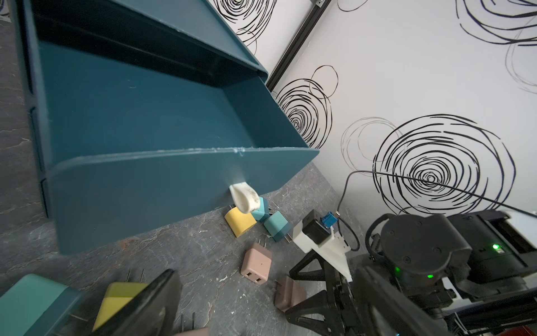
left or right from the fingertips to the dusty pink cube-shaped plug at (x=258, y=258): left
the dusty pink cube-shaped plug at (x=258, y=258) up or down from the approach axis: down
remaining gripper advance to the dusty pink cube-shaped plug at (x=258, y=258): 5.8 in
